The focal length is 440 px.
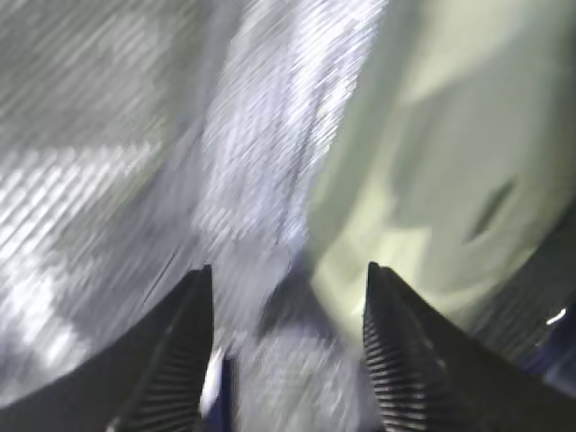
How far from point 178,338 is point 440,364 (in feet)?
0.16

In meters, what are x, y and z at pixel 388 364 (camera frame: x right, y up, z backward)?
(0.022, -0.036, -0.098)

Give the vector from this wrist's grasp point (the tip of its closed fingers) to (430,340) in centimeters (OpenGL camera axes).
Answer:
(2.7, 0.0, 4.1)

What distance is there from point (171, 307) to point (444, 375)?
0.180 feet

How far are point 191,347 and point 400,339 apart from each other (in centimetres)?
4.4

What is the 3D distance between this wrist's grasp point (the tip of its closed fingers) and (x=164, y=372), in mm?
48

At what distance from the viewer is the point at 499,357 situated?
0.07 metres

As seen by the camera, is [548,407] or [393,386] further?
[393,386]

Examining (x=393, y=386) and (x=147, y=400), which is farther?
(x=393, y=386)

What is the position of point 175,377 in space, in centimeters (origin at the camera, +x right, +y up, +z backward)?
(-2.2, -3.4, -8.5)

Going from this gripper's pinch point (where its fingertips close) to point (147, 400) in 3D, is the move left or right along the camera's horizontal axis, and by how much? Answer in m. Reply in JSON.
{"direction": "left", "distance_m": 0.021}

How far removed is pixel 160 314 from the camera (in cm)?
9.1

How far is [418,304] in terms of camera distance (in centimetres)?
9.3

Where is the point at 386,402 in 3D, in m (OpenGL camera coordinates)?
(0.022, -0.046, -0.100)

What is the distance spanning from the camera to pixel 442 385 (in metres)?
0.07

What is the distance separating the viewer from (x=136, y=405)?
6.3 centimetres

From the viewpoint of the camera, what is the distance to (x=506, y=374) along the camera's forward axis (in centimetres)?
7.0

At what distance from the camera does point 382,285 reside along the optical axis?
102 millimetres

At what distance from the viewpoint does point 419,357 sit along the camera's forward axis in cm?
7.8

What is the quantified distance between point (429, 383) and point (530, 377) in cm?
1.5

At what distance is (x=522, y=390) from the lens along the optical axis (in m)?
0.07

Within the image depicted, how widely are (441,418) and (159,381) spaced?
0.04 meters
